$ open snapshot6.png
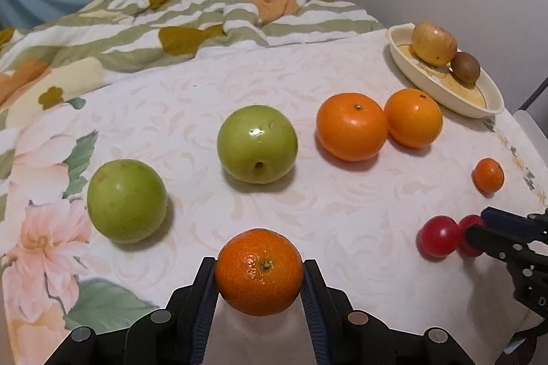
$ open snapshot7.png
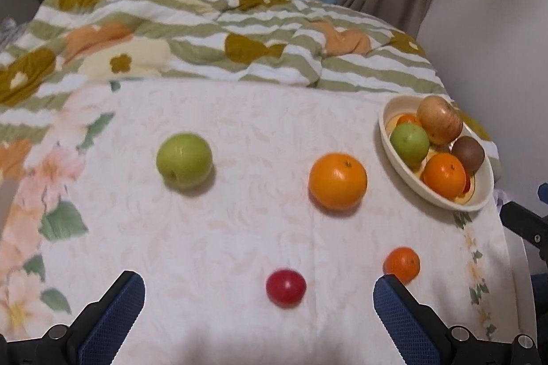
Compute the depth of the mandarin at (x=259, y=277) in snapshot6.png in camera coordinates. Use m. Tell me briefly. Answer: The estimated depth of the mandarin at (x=259, y=277) in snapshot6.png from the camera is 0.096m.
